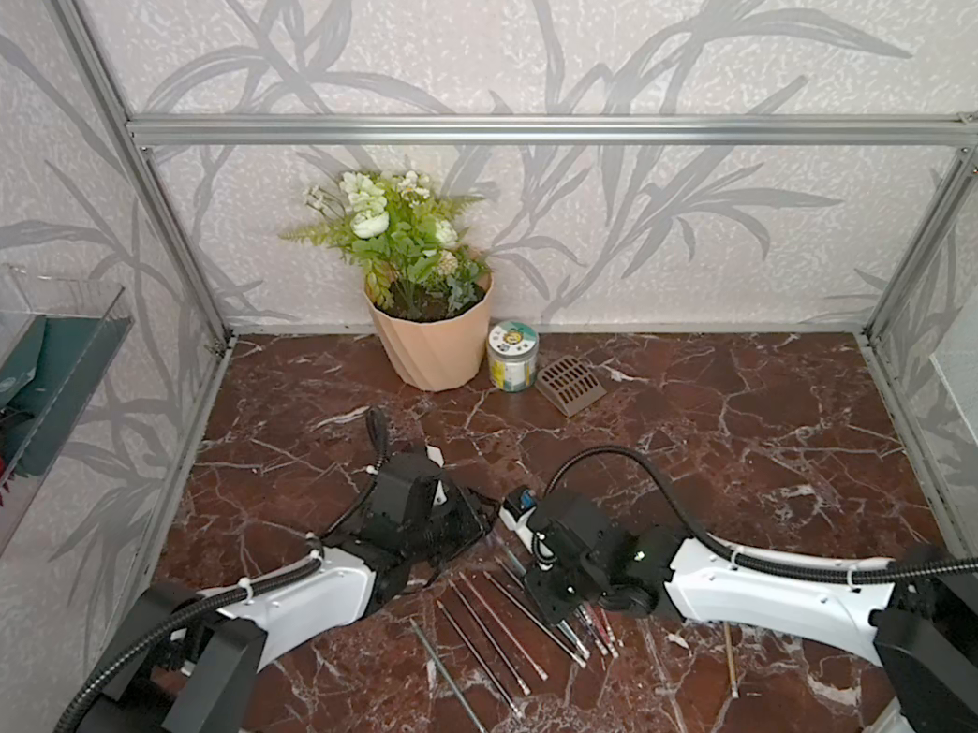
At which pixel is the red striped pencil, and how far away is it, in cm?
(504, 628), 88.7 cm
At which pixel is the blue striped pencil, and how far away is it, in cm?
(501, 657), 86.5 cm
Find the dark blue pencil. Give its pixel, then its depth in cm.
(475, 655), 86.6 cm
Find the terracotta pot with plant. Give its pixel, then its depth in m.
(428, 294), 1.059 m
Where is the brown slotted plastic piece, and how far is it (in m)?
(570, 385), 1.124 m
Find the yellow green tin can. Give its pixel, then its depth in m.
(512, 346), 1.092 m
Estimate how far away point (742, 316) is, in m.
1.27
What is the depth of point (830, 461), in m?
1.06
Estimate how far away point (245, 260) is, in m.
1.16
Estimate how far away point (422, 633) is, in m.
0.88
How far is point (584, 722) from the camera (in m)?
0.82
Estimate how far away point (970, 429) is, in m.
0.84
